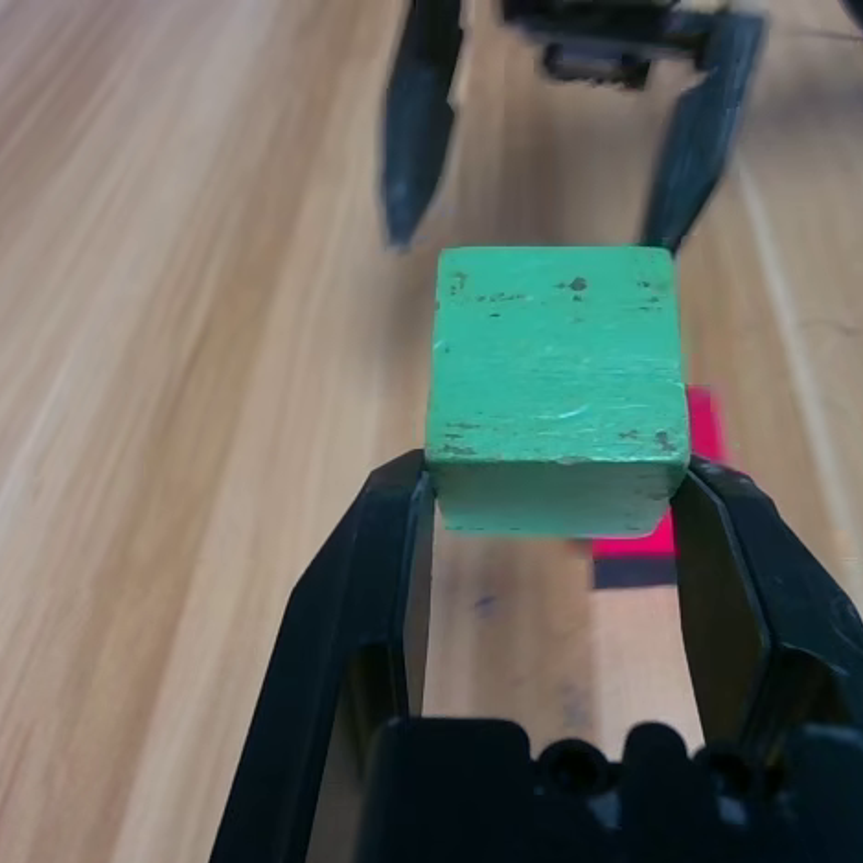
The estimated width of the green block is 4 centimeters.
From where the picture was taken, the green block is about 11 centimeters away.
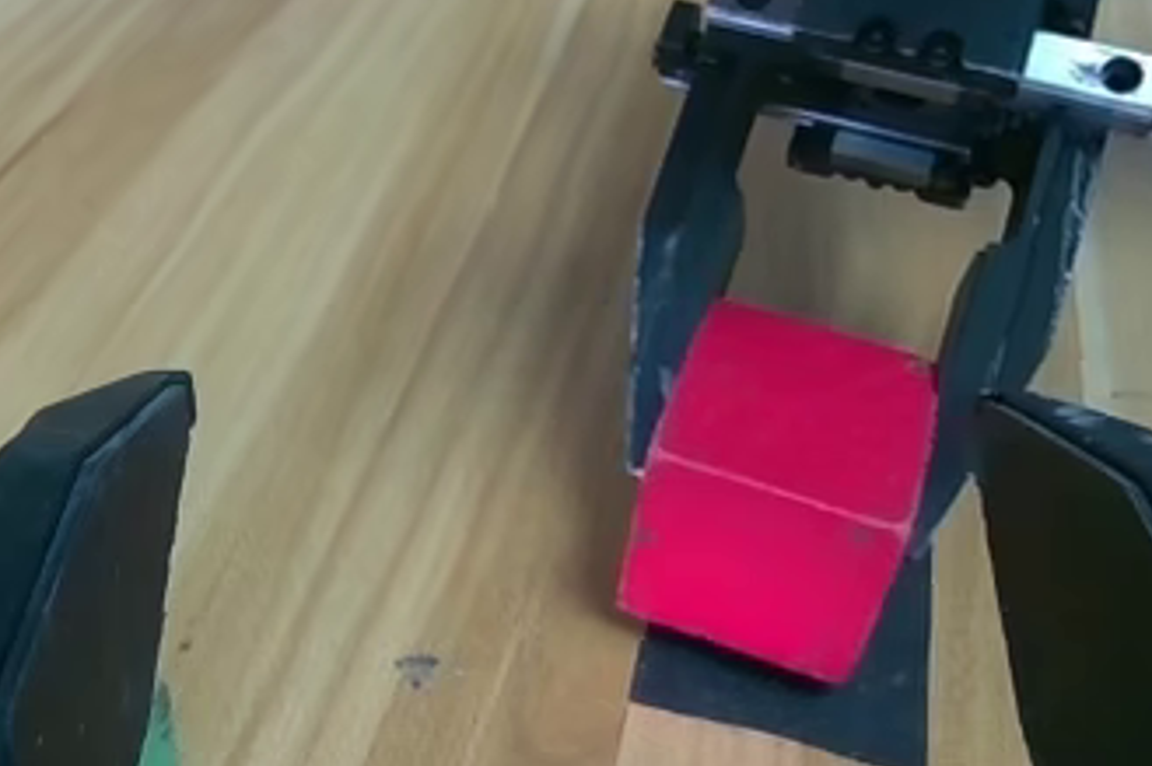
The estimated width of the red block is 4 centimeters.
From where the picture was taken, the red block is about 21 centimeters away.
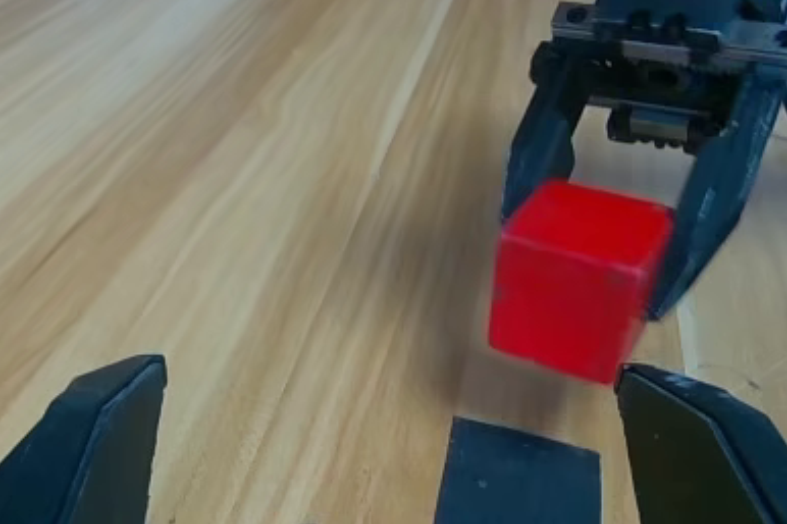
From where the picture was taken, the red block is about 21 centimeters away.
